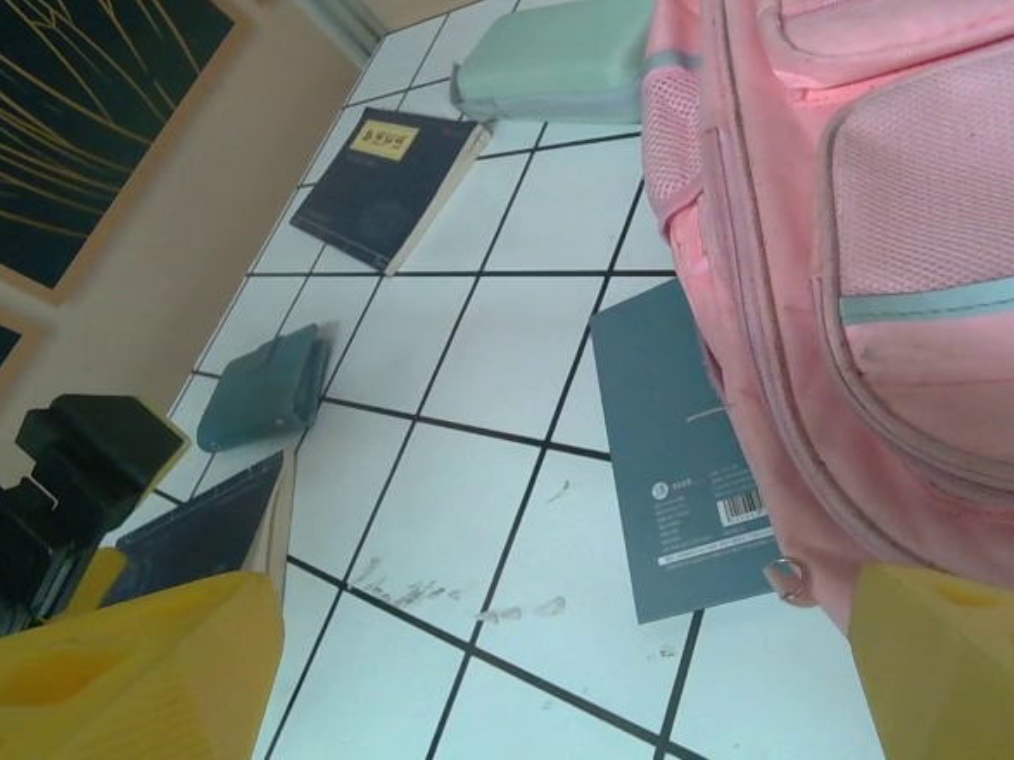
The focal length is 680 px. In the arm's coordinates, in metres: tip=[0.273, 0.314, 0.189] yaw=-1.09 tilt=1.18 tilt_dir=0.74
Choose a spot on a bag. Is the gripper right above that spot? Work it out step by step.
Bag: at (266, 392)
Where the gripper would land: (869, 742)
Gap right in the image ≈ -0.324 m
Gap up in the image ≈ 0.230 m
Image right, in the arm's axes = (cos(yaw), sin(yaw)) = (cos(-1.09), sin(-1.09)) = (0.462, -0.887)
Image up, in the arm's axes = (-sin(yaw), cos(yaw)) = (0.887, 0.462)
Move = gap right · image right + gap up · image up = -0.324 · (0.462, -0.887) + 0.230 · (0.887, 0.462) = (0.054, 0.394) m
New position = tip + move = (0.273, 0.314) + (0.054, 0.394) = (0.327, 0.708) m
Distance to move = √(0.054² + 0.394²) = 0.398 m
Lined up (within 0.02 m)? 0.398 ≥ 0.02, so no
